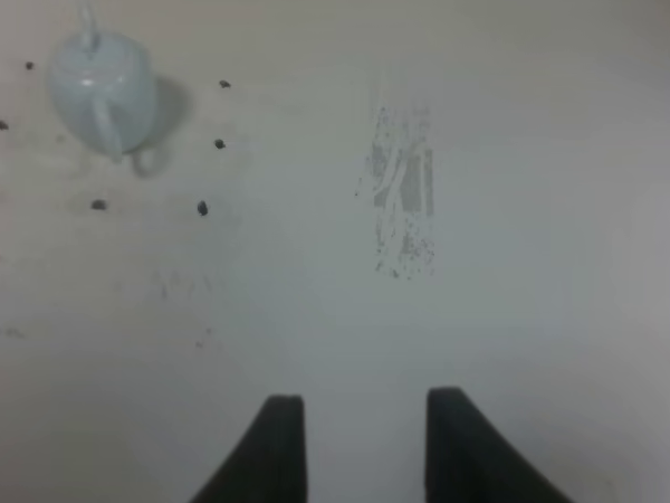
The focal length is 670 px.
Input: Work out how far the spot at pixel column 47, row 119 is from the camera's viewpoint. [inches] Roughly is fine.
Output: Maybe 20 inches.
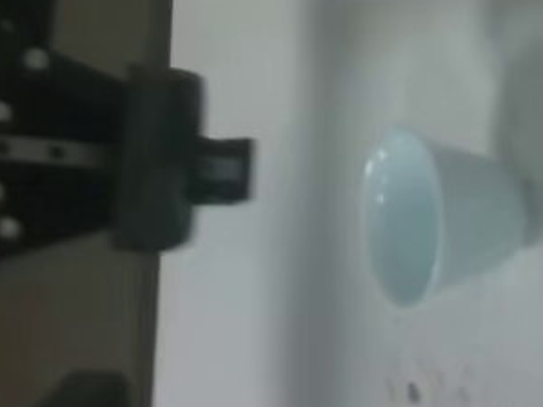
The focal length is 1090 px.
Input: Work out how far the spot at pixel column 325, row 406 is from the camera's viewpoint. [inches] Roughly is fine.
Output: Maybe 19 inches.
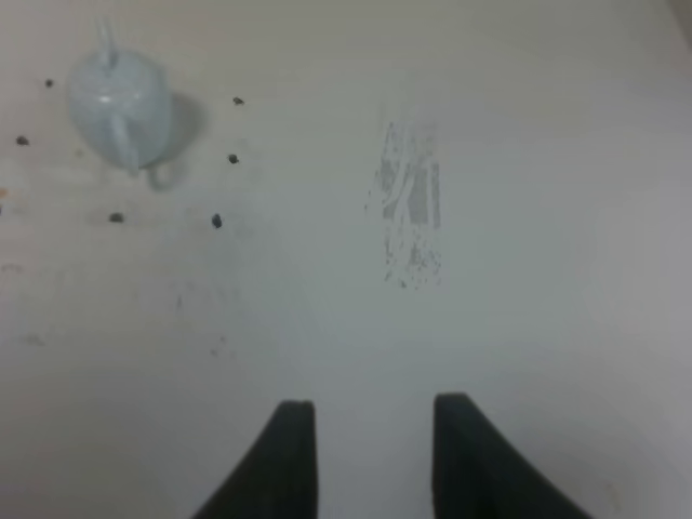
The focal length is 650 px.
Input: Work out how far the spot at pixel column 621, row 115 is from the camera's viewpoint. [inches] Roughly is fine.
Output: Maybe 22 inches.
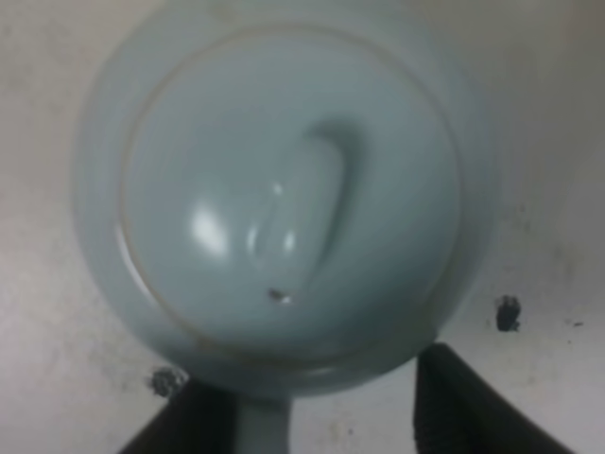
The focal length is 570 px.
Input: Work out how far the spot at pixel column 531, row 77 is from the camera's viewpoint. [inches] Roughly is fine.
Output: Maybe 6 inches.
